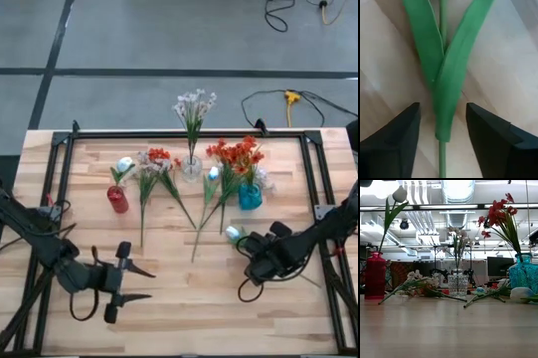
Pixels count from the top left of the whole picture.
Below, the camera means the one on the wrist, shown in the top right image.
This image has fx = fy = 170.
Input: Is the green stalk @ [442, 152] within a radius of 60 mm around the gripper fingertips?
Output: yes
